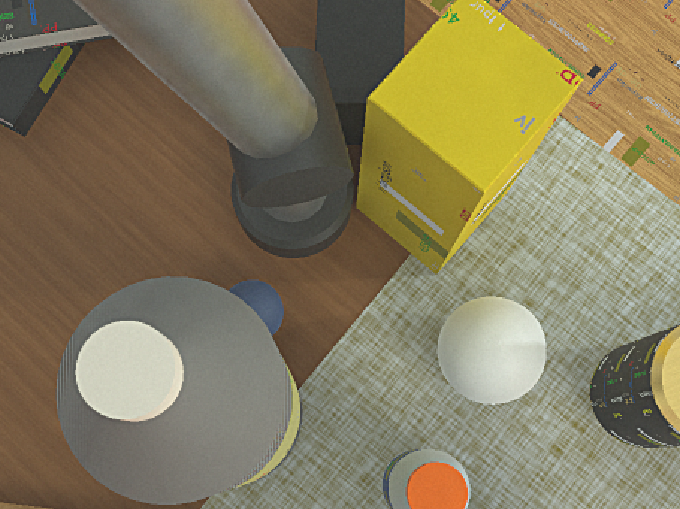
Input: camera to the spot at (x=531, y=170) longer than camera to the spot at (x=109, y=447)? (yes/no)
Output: Yes.
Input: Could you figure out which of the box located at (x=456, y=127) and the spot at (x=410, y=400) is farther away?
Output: That would be the spot at (x=410, y=400).
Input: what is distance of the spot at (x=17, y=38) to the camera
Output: The camera is 58.5 cm from the spot at (x=17, y=38).
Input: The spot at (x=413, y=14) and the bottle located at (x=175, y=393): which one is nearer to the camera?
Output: Looks like the bottle located at (x=175, y=393).
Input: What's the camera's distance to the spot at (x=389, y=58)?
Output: The spot at (x=389, y=58) sits about 55.3 cm away.
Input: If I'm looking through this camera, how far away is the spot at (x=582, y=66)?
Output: The depth is 136.7 cm.
